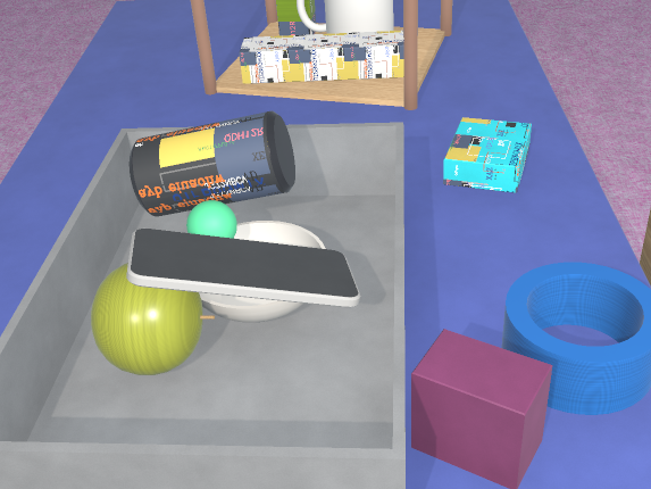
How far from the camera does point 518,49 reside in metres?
1.037

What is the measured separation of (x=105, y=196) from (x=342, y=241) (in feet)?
0.680

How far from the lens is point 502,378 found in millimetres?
480

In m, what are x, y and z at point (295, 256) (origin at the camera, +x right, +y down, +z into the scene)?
(-0.022, 0.009, 0.606)

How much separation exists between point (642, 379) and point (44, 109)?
2602 mm

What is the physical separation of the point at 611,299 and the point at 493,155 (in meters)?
0.227

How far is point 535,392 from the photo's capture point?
0.469 meters

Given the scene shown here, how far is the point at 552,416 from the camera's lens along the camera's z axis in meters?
0.542

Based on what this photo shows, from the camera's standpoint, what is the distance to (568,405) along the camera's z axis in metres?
0.541

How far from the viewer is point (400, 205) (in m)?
0.625

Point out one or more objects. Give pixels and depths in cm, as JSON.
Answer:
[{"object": "box", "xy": [487, 155], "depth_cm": 77.1}, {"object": "phone", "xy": [240, 268], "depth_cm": 57.0}, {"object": "can", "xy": [213, 164], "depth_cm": 63.6}]

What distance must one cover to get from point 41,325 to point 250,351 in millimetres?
149

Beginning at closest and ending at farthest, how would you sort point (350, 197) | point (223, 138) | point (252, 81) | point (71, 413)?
point (71, 413) → point (223, 138) → point (350, 197) → point (252, 81)

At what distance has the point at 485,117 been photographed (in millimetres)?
893

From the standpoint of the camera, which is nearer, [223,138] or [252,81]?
[223,138]

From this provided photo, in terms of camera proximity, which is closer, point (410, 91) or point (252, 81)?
point (410, 91)

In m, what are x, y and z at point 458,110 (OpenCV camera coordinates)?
(0.147, -0.148, 0.910)

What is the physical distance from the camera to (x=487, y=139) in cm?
79.5
